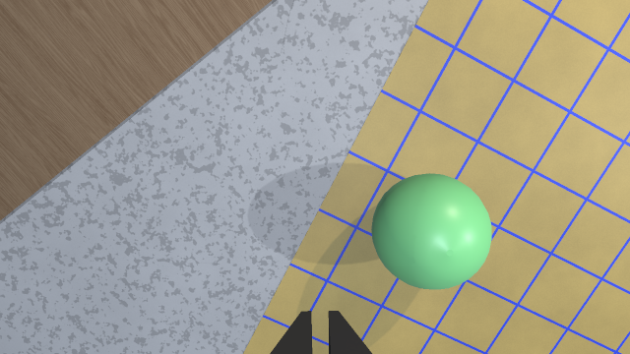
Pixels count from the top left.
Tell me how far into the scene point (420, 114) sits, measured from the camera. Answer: Roughly 24 centimeters
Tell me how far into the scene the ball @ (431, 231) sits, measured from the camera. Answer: Roughly 19 centimeters
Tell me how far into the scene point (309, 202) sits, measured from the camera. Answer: Roughly 25 centimeters
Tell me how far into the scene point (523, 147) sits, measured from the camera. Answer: Roughly 24 centimeters
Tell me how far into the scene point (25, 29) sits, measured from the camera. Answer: Roughly 92 centimeters
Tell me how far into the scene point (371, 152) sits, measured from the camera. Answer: Roughly 24 centimeters
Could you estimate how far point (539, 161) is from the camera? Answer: Roughly 25 centimeters
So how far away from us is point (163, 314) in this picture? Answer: Roughly 26 centimeters
